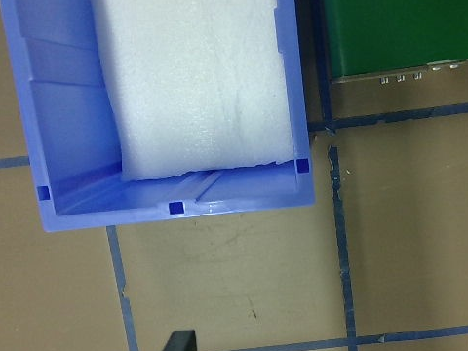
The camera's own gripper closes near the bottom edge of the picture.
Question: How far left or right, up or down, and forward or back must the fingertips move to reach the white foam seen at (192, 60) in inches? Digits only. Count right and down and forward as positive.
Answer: (-4.2, -5.2, 10.0)

